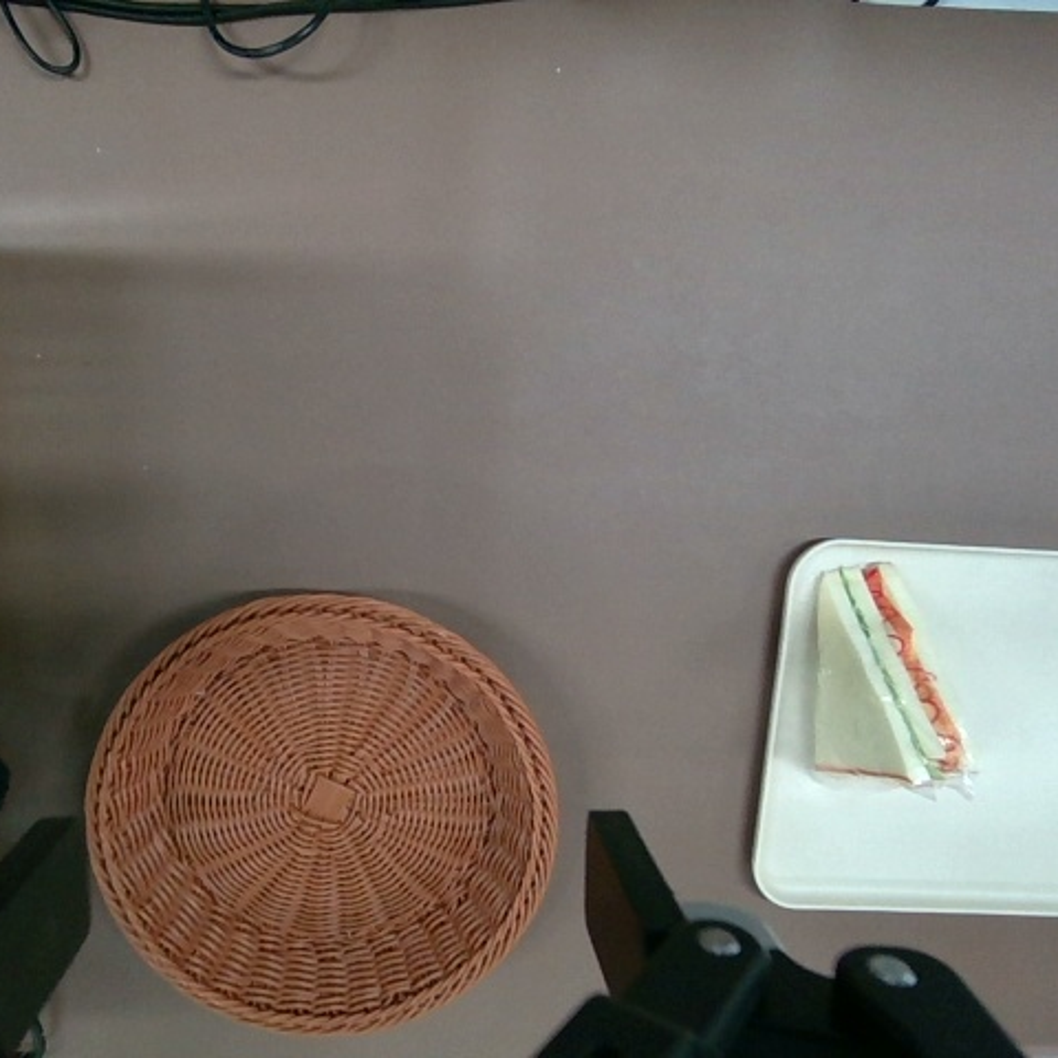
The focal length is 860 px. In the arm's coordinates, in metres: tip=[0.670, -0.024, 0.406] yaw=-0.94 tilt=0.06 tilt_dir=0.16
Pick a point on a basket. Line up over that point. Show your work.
Basket: at (322, 787)
Spot straight below the gripper: (409, 553)
Error right in the picture ≈ -0.061 m
Error up in the picture ≈ -0.156 m
Picture right, in the arm's axes = (cos(yaw), sin(yaw)) = (cos(-0.94), sin(-0.94)) = (0.590, -0.808)
Picture up, in the arm's axes = (-sin(yaw), cos(yaw)) = (0.808, 0.590)
Move = error right * picture right + error up * picture up = -0.061 * (0.590, -0.808) + (-0.156) * (0.808, 0.590) = (-0.162, -0.043) m
New position = tip + move = (0.670, -0.024) + (-0.162, -0.043) = (0.508, -0.067) m
Length of the move = sqrt((-0.162)^2 + (-0.043)^2) = 0.168 m
Already lined up (within 0.02 m)? 0.168 >= 0.02, so no
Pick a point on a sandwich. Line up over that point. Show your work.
Sandwich: at (887, 721)
Spot straight below the gripper: (409, 553)
Error right in the picture ≈ 0.283 m
Error up in the picture ≈ -0.097 m
Picture right, in the arm's axes = (cos(yaw), sin(yaw)) = (cos(-0.94), sin(-0.94)) = (0.590, -0.808)
Picture up, in the arm's axes = (-sin(yaw), cos(yaw)) = (0.808, 0.590)
Move = error right * picture right + error up * picture up = 0.283 * (0.590, -0.808) + (-0.097) * (0.808, 0.590) = (0.089, -0.286) m
New position = tip + move = (0.670, -0.024) + (0.089, -0.286) = (0.759, -0.310) m
Length of the move = sqrt(0.089^2 + (-0.286)^2) = 0.300 m
Already lined up (within 0.02 m)? 0.300 >= 0.02, so no
